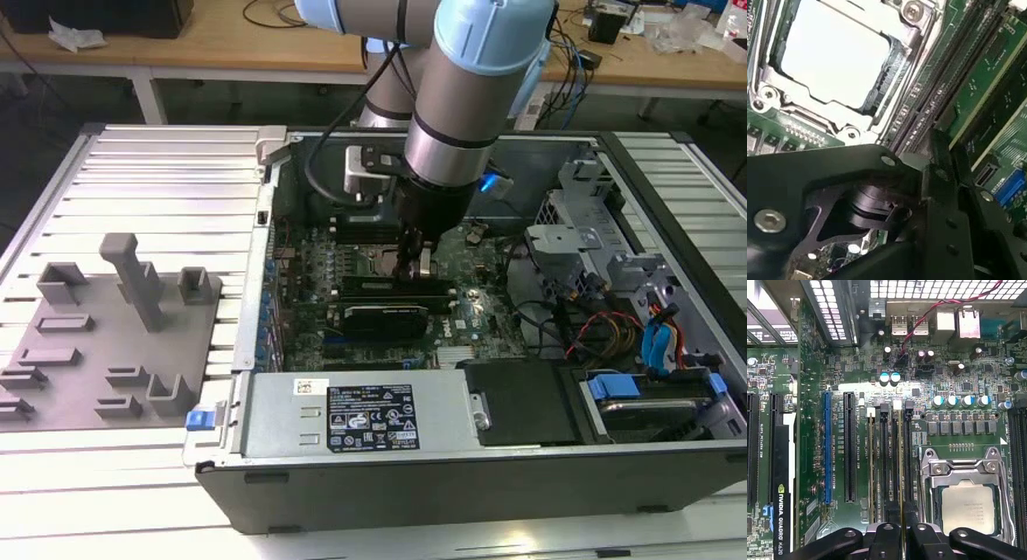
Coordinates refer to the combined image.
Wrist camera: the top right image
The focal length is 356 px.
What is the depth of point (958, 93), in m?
0.173
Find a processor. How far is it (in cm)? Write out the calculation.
Position in the image: (834, 51)
Edge pixels: (789, 33), (875, 82)
Apparent span = √((875 − 789)² + (82 − 33)²) = 99 px
Actual span ≈ 4.4 cm
Distance from the camera = focal length × actual span / apparent span = 356 × 4.4 / 99 = 15.8 cm
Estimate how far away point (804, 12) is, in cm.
15.4
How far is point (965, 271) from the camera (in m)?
0.078
